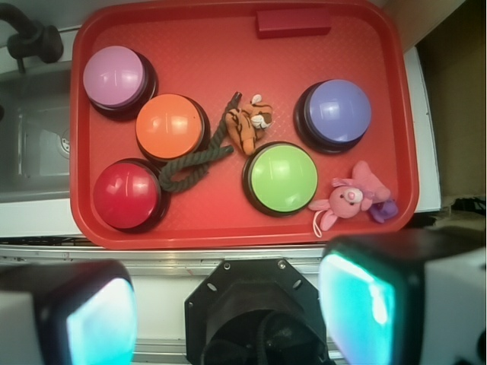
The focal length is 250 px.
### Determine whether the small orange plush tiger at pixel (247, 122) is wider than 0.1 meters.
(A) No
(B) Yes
(A) No

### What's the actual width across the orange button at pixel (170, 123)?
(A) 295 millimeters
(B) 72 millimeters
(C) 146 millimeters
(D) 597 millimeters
(B) 72 millimeters

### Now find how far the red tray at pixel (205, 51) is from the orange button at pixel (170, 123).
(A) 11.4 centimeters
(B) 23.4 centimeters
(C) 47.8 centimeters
(A) 11.4 centimeters

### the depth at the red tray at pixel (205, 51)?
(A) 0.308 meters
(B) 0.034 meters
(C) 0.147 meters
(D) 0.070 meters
(A) 0.308 meters

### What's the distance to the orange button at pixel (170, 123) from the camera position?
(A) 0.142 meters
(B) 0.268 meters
(B) 0.268 meters

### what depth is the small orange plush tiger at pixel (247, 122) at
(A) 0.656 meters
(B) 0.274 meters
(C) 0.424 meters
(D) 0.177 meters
(B) 0.274 meters

